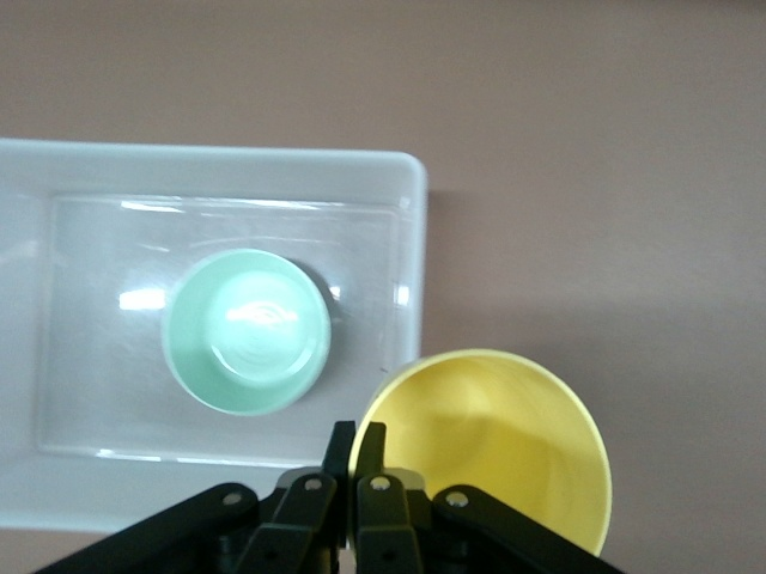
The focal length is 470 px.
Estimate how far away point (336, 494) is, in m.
0.118
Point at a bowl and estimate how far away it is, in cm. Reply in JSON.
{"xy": [248, 331], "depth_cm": 37.8}
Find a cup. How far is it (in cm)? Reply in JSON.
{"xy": [497, 449], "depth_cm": 19.1}
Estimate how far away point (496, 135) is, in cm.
38.0
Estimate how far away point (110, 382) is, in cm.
37.8
